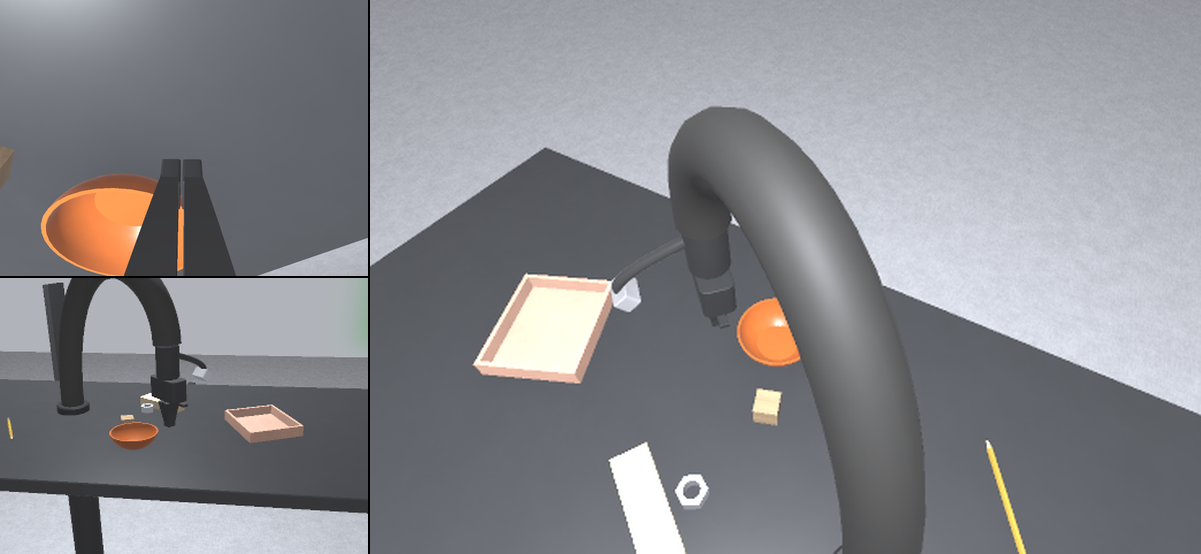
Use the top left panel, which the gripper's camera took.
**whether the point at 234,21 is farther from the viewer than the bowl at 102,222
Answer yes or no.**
No.

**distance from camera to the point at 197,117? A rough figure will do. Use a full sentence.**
Measured from the camera, the point at 197,117 is 0.16 meters away.

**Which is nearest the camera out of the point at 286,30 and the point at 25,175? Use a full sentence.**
Looking at the point at 286,30 and the point at 25,175, what sits nearer the lens is the point at 286,30.

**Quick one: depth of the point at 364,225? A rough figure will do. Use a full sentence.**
As far as I can tell, the point at 364,225 is 0.22 meters from the camera.

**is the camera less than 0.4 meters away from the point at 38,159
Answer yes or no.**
Yes.

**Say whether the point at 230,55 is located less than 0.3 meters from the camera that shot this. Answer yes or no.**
Yes.

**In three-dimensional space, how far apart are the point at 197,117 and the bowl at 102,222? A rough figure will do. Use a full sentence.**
distance from the point at 197,117 to the bowl at 102,222 is roughly 0.12 meters

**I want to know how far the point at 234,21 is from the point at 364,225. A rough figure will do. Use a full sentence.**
A straight line from the point at 234,21 to the point at 364,225 would be 0.21 meters long.

